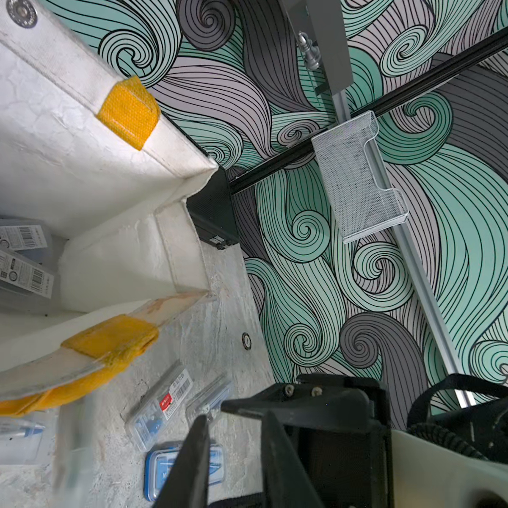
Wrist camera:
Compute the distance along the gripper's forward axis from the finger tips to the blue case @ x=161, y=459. Around 0.157 meters
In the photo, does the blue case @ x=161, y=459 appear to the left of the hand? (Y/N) Y
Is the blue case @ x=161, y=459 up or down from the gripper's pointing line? Down
